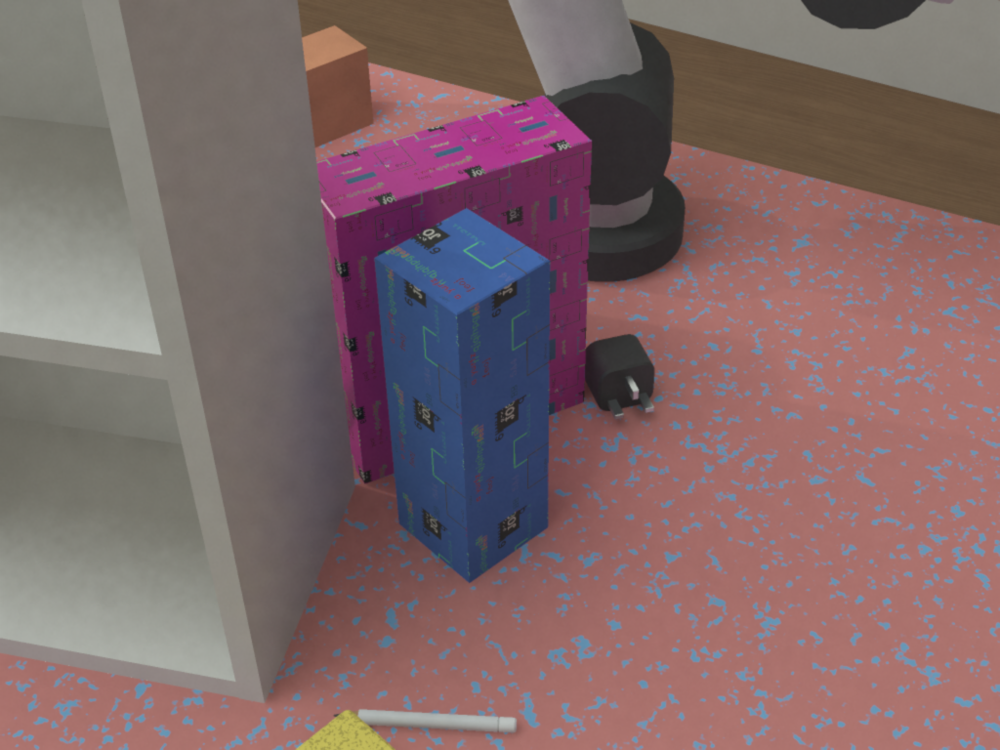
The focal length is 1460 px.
> The pen at (437, 721) closer than the spot at (556, 331)?
1. No
2. Yes
2.
> Give me the depth of the charger at (619, 374).
1. 56.5 cm
2. 99.7 cm
2.
> Between the spot at (350, 443) and the box at (468, 389), which is further from where the shot was taken?
1. the spot at (350, 443)
2. the box at (468, 389)
1.
> How far away from the viewer does the spot at (2, 557) sit?
1. 90.8 cm
2. 45.9 cm
1.
> What's the distance between the box at (468, 389) and the charger at (619, 374)?
1. 39.0 cm
2. 12.3 cm
3. 21.9 cm
4. 6.9 cm
3.
> How far is the pen at (437, 721) from the spot at (648, 65)?
1. 24.2 cm
2. 50.9 cm
3. 11.5 cm
4. 5.5 cm
2.
> Please tell me the depth of the spot at (648, 65) as seen from the camera.
1. 211.4 cm
2. 826.3 cm
3. 417.9 cm
4. 106.9 cm
4.
